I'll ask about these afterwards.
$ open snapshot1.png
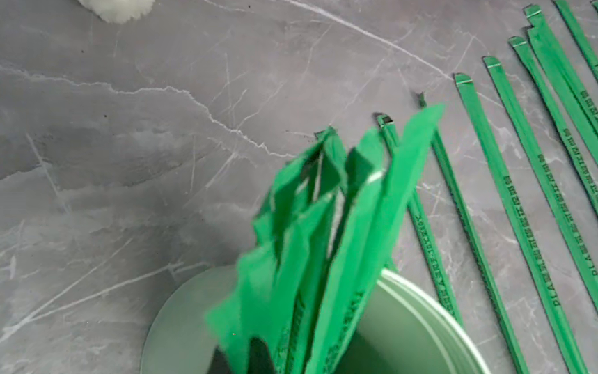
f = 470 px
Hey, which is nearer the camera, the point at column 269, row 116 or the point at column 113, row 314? point at column 113, row 314
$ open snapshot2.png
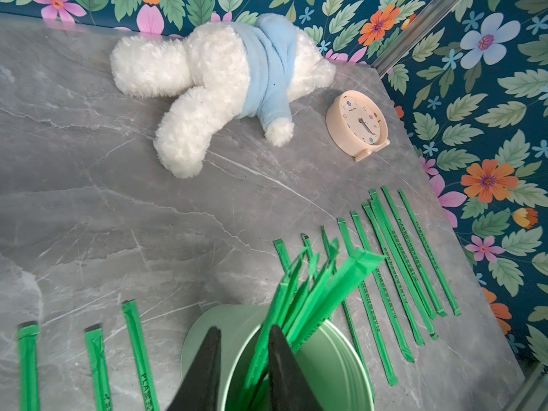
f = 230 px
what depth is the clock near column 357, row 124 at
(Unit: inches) 18.6
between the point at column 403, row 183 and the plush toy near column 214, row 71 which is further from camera point at column 403, row 183
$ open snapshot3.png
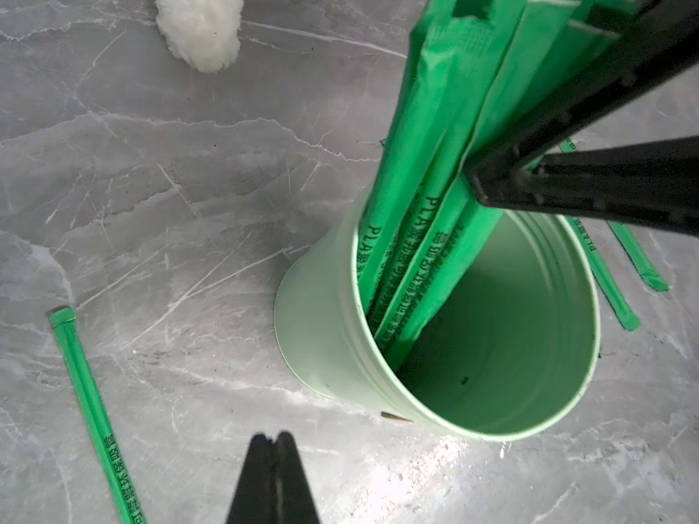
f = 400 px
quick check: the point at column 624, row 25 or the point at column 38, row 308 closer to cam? point at column 624, row 25
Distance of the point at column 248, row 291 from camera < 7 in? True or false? false
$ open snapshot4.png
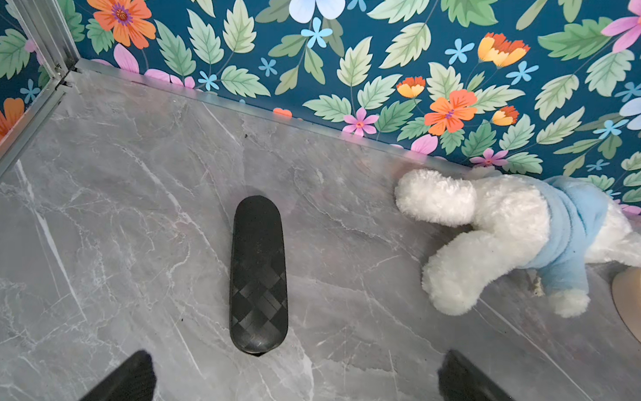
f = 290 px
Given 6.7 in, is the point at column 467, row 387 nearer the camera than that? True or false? true
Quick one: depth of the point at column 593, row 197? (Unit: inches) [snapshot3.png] 4.4
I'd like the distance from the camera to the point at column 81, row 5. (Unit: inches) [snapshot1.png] 11.0
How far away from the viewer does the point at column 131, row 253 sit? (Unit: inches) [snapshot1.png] 10.8
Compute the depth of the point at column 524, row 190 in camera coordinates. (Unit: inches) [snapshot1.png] 15.1
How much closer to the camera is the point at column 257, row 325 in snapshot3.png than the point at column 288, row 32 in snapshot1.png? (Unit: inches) 2.1
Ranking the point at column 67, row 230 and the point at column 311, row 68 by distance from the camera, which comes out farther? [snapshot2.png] point at column 311, row 68
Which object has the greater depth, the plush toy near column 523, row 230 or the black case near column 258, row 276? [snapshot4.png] plush toy
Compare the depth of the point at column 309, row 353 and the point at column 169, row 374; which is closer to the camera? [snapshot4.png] point at column 169, row 374
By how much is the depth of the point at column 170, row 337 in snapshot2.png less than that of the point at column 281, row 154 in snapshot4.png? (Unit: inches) 8.0
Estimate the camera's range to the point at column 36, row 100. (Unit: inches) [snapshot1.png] 10.4
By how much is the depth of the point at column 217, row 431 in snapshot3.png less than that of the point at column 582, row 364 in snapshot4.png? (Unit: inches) 6.2
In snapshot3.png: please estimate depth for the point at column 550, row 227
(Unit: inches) 7.4
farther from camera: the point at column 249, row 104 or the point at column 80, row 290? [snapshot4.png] point at column 249, row 104
